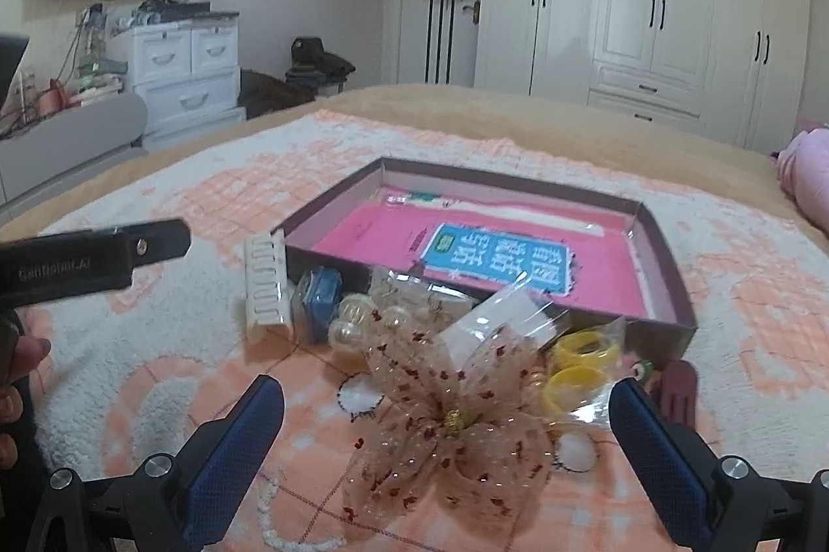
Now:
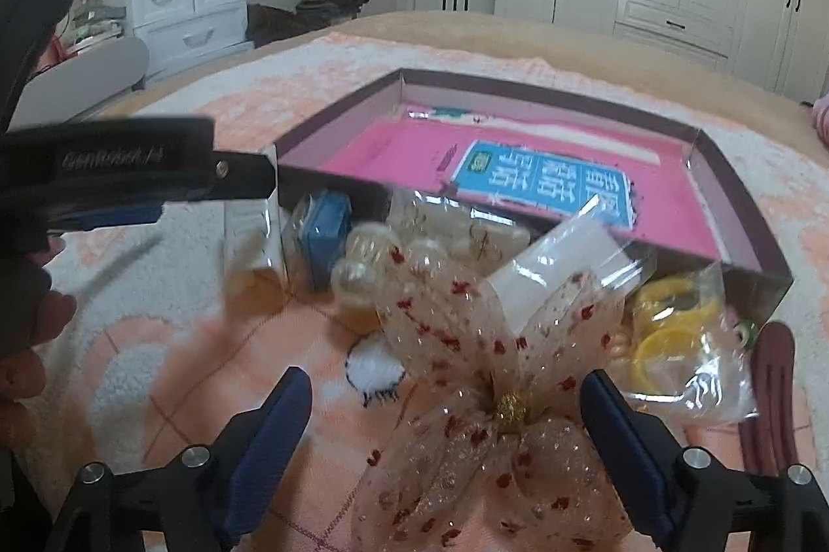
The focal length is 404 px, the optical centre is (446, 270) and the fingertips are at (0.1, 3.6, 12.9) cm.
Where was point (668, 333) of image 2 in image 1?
[573, 370]
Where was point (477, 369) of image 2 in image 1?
[430, 392]
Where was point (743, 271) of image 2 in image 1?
[652, 323]
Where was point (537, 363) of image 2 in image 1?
[470, 387]
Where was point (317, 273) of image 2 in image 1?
[317, 330]
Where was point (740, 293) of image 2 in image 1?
[649, 341]
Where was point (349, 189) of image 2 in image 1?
[339, 267]
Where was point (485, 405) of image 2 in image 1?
[436, 416]
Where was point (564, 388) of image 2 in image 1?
[487, 404]
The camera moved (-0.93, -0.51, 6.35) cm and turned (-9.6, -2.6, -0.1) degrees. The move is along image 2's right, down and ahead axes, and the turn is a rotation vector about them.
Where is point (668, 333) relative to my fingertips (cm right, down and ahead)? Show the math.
Match in image 1: (573, 370)
Lens distortion: too large to triangulate
Estimated depth ≈ 12.9 cm
Right of the camera ≈ 8.1 cm
Down from the camera ≈ 2.3 cm
From the fingertips = (right, down, depth) - fingertips = (8.1, 2.3, 12.9) - (0.1, 3.6, 12.9) = (8.0, -1.3, 0.0) cm
Is that point where the fingertips would close? no
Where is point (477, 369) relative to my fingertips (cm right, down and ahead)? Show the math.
Match in image 1: (430, 392)
Lens distortion: small
With the camera's turn undone = (430, 392) rotated by (9.6, 2.6, 0.1) degrees = (448, 321)
Parallax in y = 321 - 369 = -48 px
Pixels from centre = 321 - 270 = 51 px
Depth = (focal length · move down - pixels from centre · move ahead) / parallax = (404 · (-0.51) - 51 · 6.35) / (-48) = (-206.04 - 323.85) / (-48) = -529.89 / (-48) = 11.0 cm
Right of the camera = (x - centre x) · depth / focal length = (477 - 446) · 11.0 / 404 = 0.8 cm
Down from the camera = (y - centre y) · depth / focal length = (369 - 270) · 11.0 / 404 = 2.7 cm
From the fingertips = (right, down, depth) - fingertips = (0.8, 2.7, 11.0) - (0.1, 3.6, 12.9) = (0.7, -0.9, -1.9) cm
Is that point where the fingertips would close? maybe
